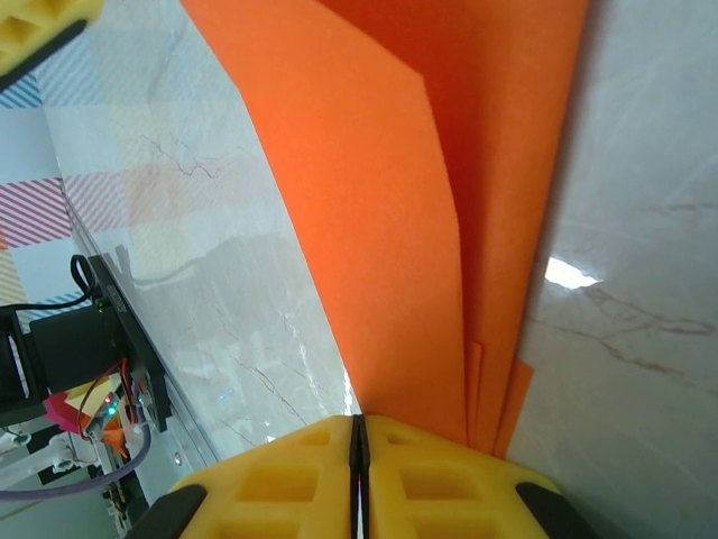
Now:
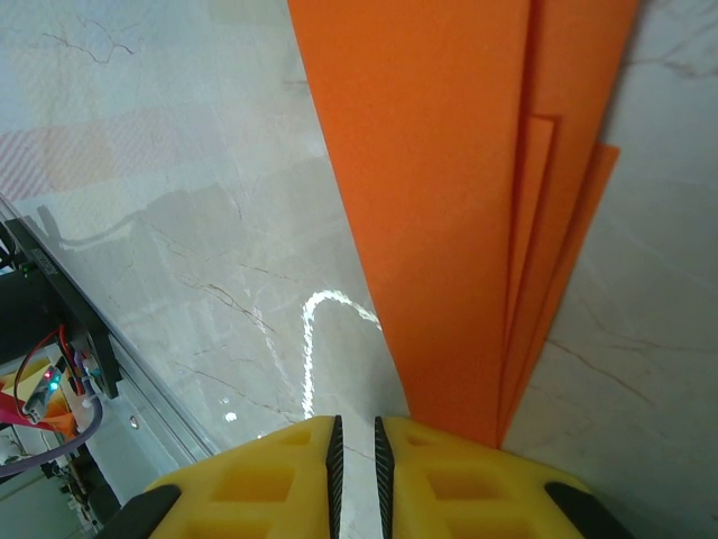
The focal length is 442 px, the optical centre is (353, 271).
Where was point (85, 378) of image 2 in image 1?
[139, 406]
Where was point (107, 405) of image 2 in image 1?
[155, 435]
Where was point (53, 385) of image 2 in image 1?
[111, 410]
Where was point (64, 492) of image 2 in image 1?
[105, 497]
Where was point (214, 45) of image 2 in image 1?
[275, 197]
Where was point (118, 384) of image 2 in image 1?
[167, 420]
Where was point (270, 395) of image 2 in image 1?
hidden
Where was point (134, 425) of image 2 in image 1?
[177, 461]
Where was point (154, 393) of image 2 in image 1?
[198, 438]
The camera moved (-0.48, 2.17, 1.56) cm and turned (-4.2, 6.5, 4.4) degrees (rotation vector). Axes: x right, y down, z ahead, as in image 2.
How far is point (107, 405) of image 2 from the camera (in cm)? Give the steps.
Same point in image 1: (155, 435)
Lens distortion: small
Without the rotation = (155, 435) rotated by (4.2, -6.5, -4.4) degrees = (110, 424)
Parallax in y = 424 - 405 = 19 px
Pixels from centre = 424 - 271 = 153 px
Depth = (focal length · move down - pixels from centre · move ahead) / parallax = (442 · 2.17 - 153 · 1.56) / 19 = (959.14 - 238.68) / 19 = 720.46 / 19 = 37.9 cm
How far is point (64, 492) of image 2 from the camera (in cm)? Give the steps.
Same point in image 1: (105, 497)
Lens distortion: small
Without the rotation = (105, 497) rotated by (4.2, -6.5, -4.4) degrees = (63, 492)
Parallax in x = 63 - 64 = -1 px, too small to triangulate
Depth by eye ≈ 393.9 cm
